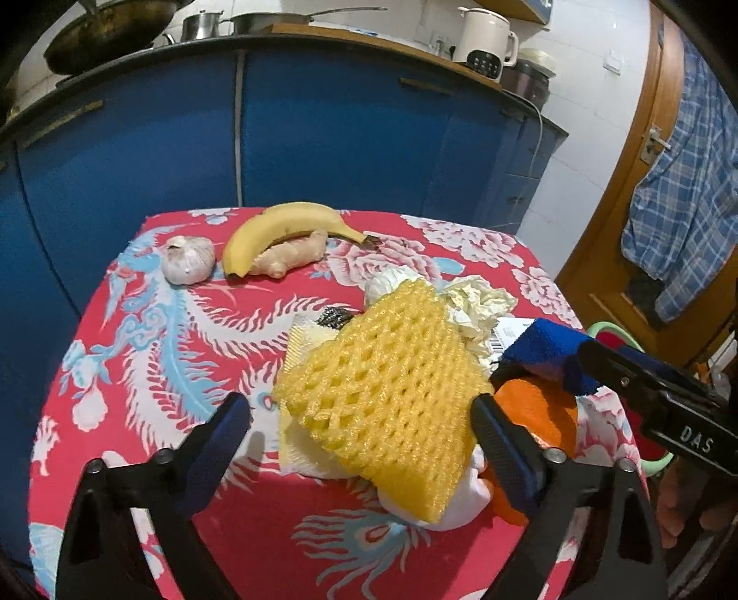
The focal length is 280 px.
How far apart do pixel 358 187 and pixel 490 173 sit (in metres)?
0.50

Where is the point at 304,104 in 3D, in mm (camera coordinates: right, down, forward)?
(-96, -346, 367)

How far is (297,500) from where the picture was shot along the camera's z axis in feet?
0.44

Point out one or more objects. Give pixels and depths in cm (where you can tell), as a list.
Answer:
- ginger root [291, 256]: 24.9 cm
- yellow foam net [388, 393]
- banana [277, 231]: 27.0 cm
- red floral tablecloth [152, 351]: 17.7 cm
- garlic bulb [189, 266]: 21.1 cm

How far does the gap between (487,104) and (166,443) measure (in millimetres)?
881

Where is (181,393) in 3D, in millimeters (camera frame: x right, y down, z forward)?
(-124, 54, 161)

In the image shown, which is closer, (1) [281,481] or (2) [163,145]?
(1) [281,481]

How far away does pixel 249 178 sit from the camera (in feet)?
1.37

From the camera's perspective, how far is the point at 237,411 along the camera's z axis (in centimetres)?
9.5

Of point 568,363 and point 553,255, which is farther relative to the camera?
point 553,255

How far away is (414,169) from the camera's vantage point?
602 mm

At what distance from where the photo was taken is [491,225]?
100.5cm

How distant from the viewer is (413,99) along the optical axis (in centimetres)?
45.1

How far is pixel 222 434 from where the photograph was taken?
82 mm

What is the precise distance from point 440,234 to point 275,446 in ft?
1.03

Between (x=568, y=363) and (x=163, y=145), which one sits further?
(x=163, y=145)

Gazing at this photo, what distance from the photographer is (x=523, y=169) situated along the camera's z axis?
857 millimetres

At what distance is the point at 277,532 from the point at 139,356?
0.17 metres
